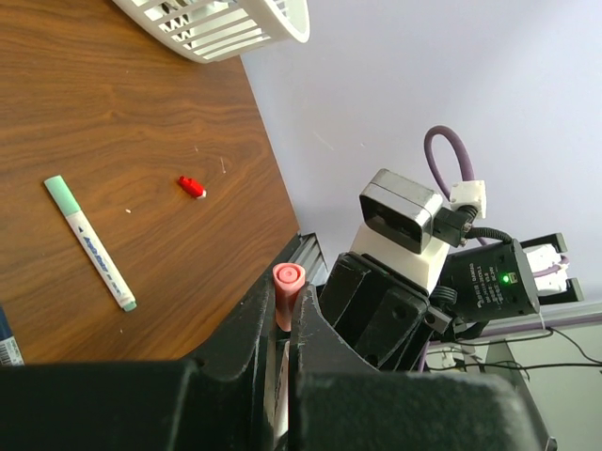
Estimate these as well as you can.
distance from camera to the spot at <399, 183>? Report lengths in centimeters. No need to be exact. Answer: 21 cm
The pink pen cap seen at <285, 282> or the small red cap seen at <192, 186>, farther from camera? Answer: The small red cap
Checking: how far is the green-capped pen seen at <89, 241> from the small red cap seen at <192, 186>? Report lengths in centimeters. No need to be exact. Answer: 16 cm
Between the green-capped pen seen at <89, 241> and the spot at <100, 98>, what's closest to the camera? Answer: The green-capped pen seen at <89, 241>
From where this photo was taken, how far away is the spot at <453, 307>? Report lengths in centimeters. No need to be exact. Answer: 28 cm
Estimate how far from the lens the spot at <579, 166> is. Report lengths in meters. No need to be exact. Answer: 0.66 m
